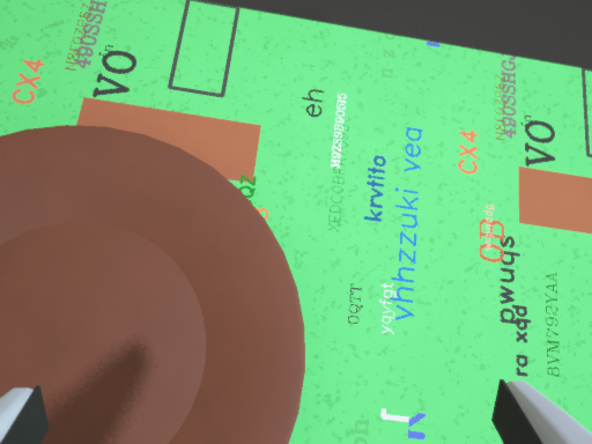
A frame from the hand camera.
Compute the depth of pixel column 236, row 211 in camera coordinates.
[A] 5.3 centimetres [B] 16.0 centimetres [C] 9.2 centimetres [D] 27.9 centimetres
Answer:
[D]
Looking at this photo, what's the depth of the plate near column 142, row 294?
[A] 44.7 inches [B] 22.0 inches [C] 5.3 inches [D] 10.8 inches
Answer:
[D]
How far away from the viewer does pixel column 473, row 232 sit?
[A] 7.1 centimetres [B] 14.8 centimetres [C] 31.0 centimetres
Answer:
[C]
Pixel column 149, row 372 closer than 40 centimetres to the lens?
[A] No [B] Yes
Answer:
[B]
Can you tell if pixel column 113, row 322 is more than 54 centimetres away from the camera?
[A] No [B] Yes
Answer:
[A]
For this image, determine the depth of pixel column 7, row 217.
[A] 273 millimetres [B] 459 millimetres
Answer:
[A]
